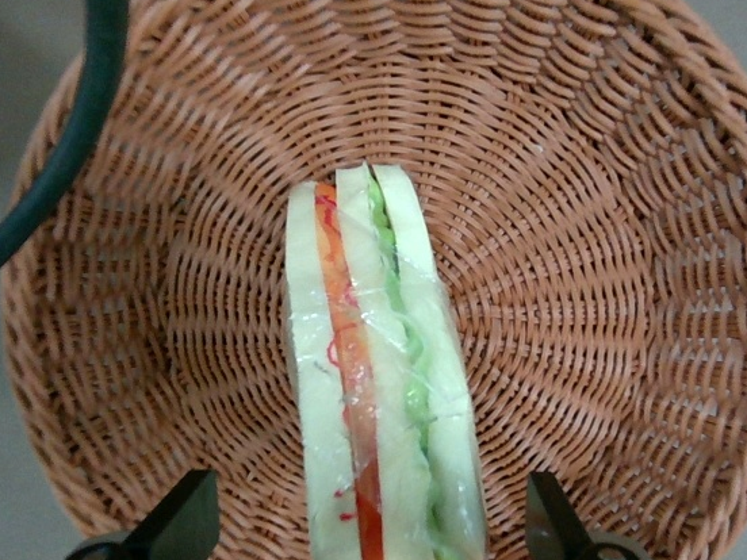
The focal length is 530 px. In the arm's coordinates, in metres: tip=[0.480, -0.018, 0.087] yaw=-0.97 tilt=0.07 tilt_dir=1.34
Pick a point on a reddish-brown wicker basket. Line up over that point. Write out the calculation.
Reddish-brown wicker basket: pixel (628, 250)
Where the gripper would land: (376, 479)
Error right in the picture ≈ 0.100 m
Error up in the picture ≈ 0.070 m
Picture right, in the arm's axes = (cos(yaw), sin(yaw)) = (cos(-0.97), sin(-0.97)) = (0.565, -0.825)
Picture up, in the arm's axes = (-sin(yaw), cos(yaw)) = (0.825, 0.565)
Move = error right × picture right + error up × picture up = 0.100 × (0.565, -0.825) + 0.070 × (0.825, 0.565) = (0.114, -0.043) m
New position = tip + move = (0.480, -0.018) + (0.114, -0.043) = (0.594, -0.061) m
Distance to move = √(0.114² + (-0.043)²) = 0.122 m
Lined up to begin with (within 0.02 m)? 0.122 ≥ 0.02, so no
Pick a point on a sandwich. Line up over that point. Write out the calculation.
Sandwich: pixel (378, 426)
Where the gripper would land: (376, 479)
Error right in the picture ≈ 0.003 m
Error up in the picture ≈ 0.024 m
Picture right, in the arm's axes = (cos(yaw), sin(yaw)) = (cos(-0.97), sin(-0.97)) = (0.565, -0.825)
Picture up, in the arm's axes = (-sin(yaw), cos(yaw)) = (0.825, 0.565)
Move = error right × picture right + error up × picture up = 0.003 × (0.565, -0.825) + 0.024 × (0.825, 0.565) = (0.021, 0.011) m
New position = tip + move = (0.480, -0.018) + (0.021, 0.011) = (0.501, -0.007) m
Distance to move = √(0.021² + 0.011²) = 0.024 m
Lined up to begin with (within 0.02 m)? 0.024 ≥ 0.02, so no
